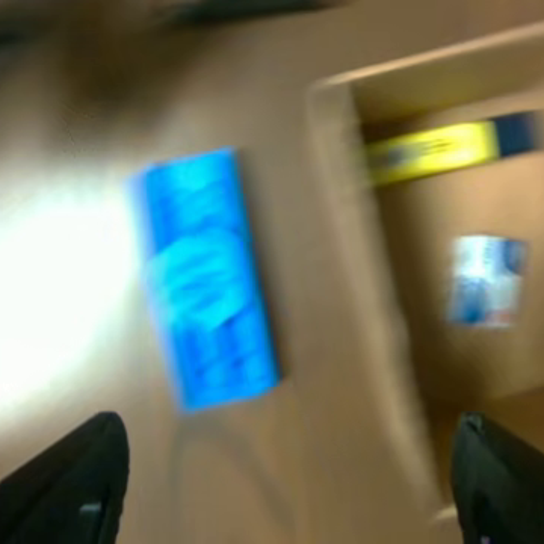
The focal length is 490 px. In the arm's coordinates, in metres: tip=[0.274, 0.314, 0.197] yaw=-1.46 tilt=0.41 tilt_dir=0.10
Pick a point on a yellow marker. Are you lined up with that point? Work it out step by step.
Yellow marker: at (423, 153)
Where the gripper would land: (286, 320)
Error right in the image ≈ 0.079 m
Error up in the image ≈ 0.100 m
Image right, in the arm's axes = (cos(yaw), sin(yaw)) = (cos(-1.46), sin(-1.46)) = (0.111, -0.994)
Image up, in the arm's axes = (-sin(yaw), cos(yaw)) = (0.994, 0.111)
Move = error right * image right + error up * image up = 0.079 * (0.111, -0.994) + 0.100 * (0.994, 0.111) = (0.108, -0.067) m
New position = tip + move = (0.274, 0.314) + (0.108, -0.067) = (0.382, 0.247) m
Length of the move = sqrt(0.108^2 + (-0.067)^2) = 0.127 m
Lined up (within 0.02 m)? 0.127 >= 0.02, so no
